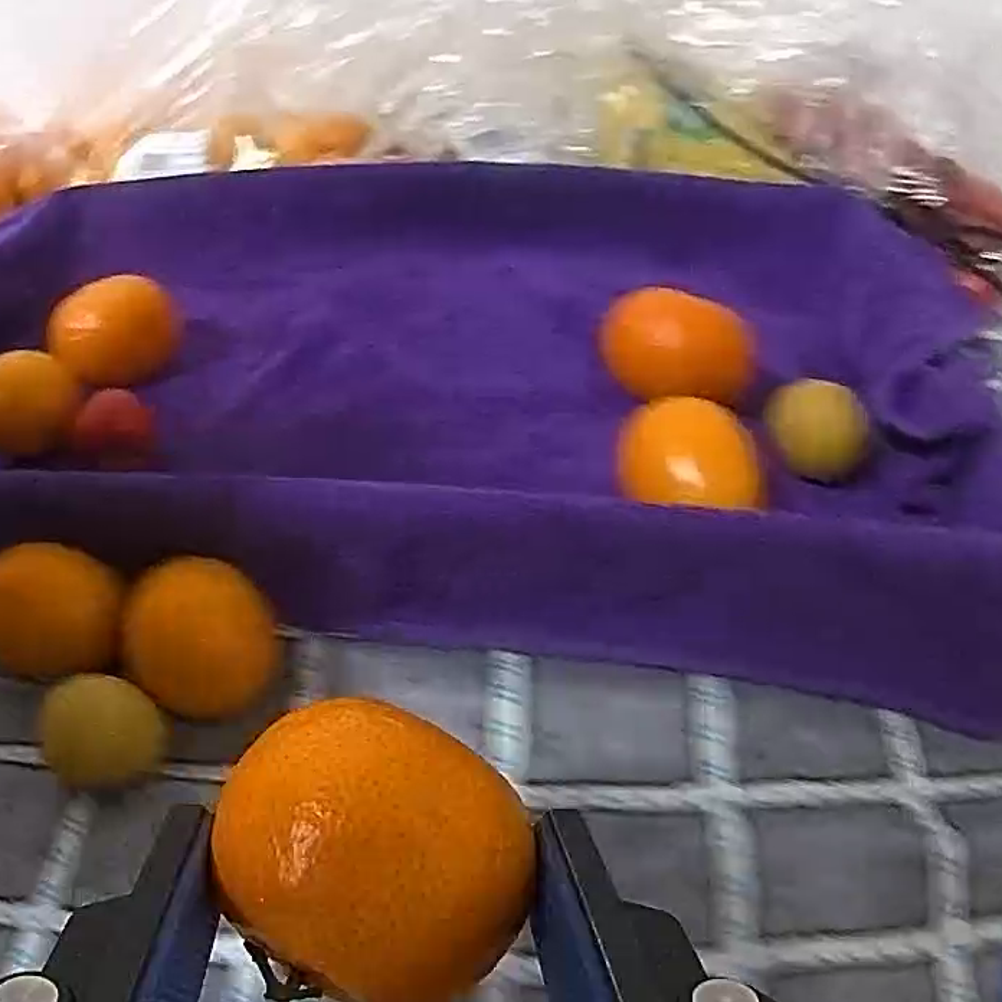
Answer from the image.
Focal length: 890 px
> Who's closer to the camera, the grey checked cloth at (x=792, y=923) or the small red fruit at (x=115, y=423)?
grey checked cloth
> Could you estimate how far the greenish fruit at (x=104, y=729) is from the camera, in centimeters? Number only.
16.7
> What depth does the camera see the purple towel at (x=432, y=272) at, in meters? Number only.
0.315
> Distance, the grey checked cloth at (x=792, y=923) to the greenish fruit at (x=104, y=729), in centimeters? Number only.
13.4
